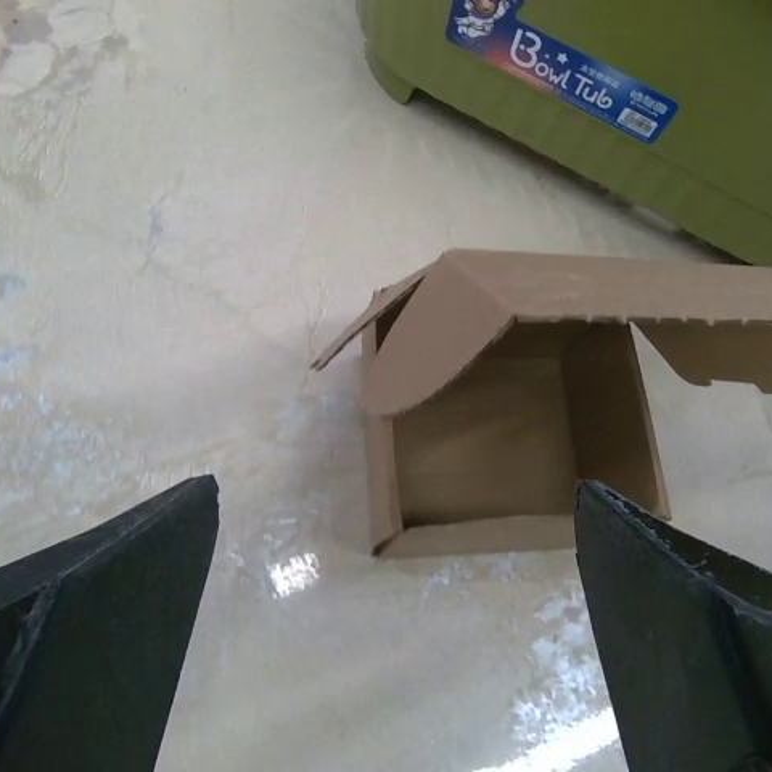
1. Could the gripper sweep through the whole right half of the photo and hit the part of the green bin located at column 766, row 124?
yes
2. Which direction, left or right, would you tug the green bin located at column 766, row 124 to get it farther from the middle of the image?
right
